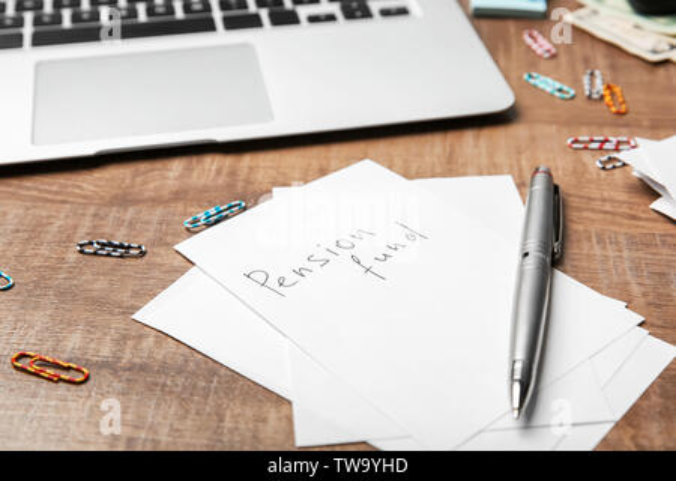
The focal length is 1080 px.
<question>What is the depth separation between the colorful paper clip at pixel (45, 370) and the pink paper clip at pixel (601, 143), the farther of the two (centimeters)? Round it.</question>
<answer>11 centimeters.</answer>
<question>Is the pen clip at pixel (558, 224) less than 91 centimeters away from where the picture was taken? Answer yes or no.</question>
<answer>Yes.</answer>
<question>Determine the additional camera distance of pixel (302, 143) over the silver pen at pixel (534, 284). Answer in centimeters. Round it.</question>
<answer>10 centimeters.</answer>
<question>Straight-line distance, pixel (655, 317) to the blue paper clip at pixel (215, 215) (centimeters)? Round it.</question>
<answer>18 centimeters.</answer>
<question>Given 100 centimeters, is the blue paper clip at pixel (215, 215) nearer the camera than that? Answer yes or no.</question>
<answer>Yes.</answer>
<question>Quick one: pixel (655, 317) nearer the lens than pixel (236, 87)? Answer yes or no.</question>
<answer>Yes.</answer>
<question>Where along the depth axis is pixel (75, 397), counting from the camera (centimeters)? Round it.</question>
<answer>39 centimeters.</answer>
